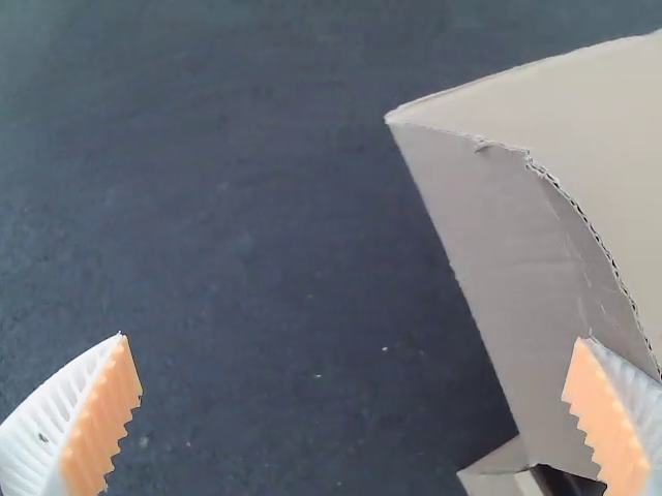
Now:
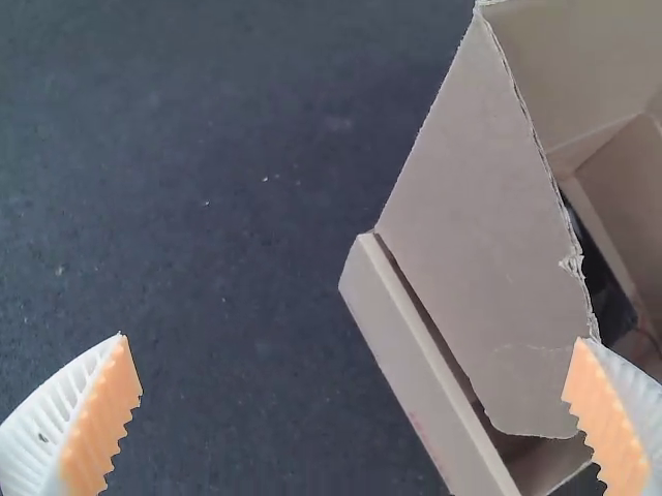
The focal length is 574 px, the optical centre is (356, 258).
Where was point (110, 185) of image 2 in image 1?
[200, 346]
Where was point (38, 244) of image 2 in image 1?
hidden
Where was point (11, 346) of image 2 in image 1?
out of view
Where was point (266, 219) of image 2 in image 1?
[387, 396]
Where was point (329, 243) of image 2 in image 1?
[455, 421]
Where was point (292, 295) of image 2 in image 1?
[415, 478]
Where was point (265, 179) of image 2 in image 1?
[384, 348]
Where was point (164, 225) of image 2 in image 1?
[270, 400]
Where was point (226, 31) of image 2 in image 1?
[327, 154]
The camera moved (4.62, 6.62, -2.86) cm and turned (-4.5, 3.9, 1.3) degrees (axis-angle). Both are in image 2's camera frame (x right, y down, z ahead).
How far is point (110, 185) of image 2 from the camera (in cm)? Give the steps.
Same point in image 1: (200, 346)
Lens distortion: too large to triangulate
Estimated depth ≈ 29.7 cm
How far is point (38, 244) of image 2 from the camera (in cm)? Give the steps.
Same point in image 1: hidden, so can't triangulate
Estimated depth ≈ 28.0 cm
